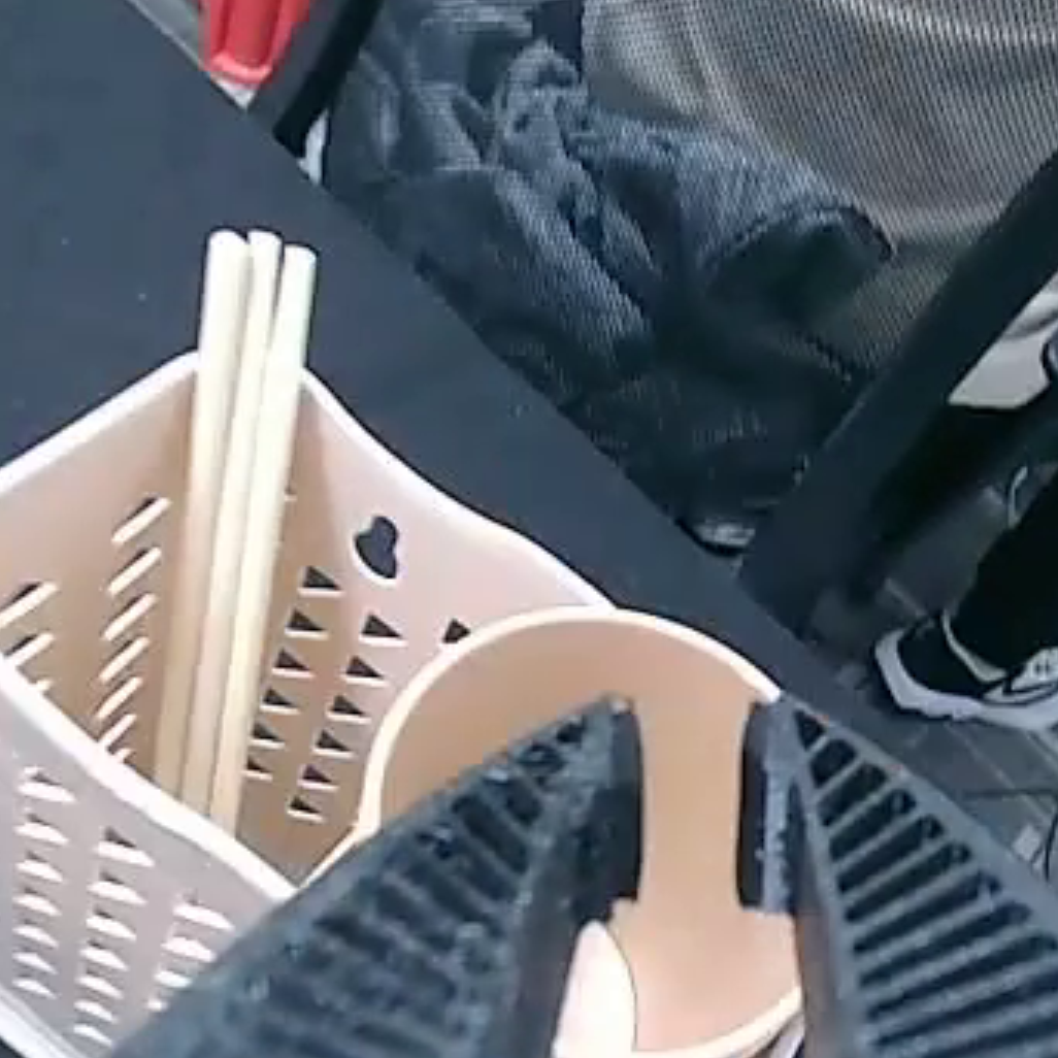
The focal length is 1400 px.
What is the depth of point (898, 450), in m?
0.694
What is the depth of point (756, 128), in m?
0.690
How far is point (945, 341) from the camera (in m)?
0.643
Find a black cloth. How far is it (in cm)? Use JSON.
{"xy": [641, 267], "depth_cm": 71.2}
